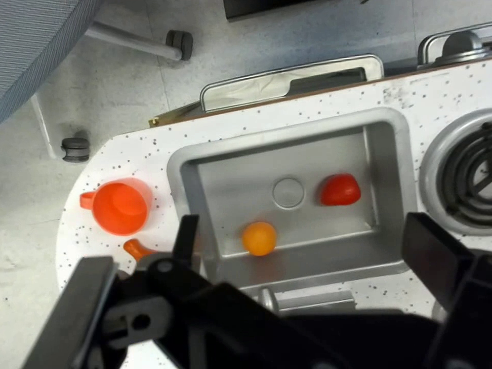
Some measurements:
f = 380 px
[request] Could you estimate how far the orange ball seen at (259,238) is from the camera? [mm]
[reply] I'd say 439 millimeters.
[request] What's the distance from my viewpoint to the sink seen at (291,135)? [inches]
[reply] It's 14.3 inches away.
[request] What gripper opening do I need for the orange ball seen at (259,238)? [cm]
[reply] About 4.1 centimeters across.
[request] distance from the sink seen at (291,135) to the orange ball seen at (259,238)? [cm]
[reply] Approximately 13.7 centimeters.
